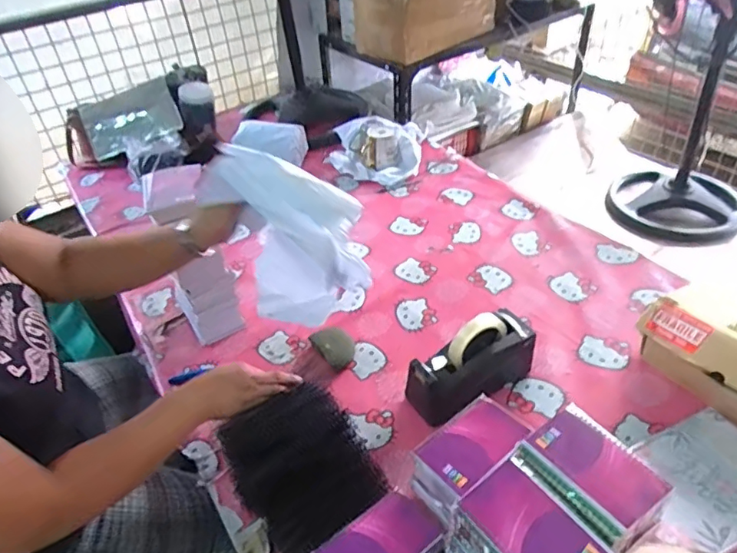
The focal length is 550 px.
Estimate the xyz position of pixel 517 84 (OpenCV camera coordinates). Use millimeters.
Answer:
(720, -932, 2663)

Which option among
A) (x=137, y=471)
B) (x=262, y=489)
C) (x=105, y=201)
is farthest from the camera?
(x=105, y=201)

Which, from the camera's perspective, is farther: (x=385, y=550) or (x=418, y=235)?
(x=418, y=235)

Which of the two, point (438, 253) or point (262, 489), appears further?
point (438, 253)

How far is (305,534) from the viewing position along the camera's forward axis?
2.352 ft

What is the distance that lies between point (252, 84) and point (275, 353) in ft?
5.495

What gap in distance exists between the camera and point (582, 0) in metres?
2.245

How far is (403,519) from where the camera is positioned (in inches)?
28.11

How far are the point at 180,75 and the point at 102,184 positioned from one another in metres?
0.454

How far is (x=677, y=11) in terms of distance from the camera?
161.1cm

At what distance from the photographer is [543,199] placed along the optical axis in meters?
2.055

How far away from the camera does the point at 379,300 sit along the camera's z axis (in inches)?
44.56

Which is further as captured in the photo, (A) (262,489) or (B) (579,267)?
(B) (579,267)

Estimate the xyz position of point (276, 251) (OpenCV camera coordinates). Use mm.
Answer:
(-146, -40, 876)

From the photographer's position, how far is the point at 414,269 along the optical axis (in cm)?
119.1

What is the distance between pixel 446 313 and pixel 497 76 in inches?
77.93

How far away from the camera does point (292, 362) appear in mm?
1013

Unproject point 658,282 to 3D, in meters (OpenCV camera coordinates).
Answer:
(0.577, 0.011, 1.094)

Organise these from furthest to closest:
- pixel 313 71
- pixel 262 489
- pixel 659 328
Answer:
pixel 313 71 → pixel 659 328 → pixel 262 489

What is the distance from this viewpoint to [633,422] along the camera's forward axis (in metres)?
0.843

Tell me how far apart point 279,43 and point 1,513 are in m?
2.113

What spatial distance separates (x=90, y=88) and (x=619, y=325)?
6.260ft

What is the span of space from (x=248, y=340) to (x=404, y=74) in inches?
45.74
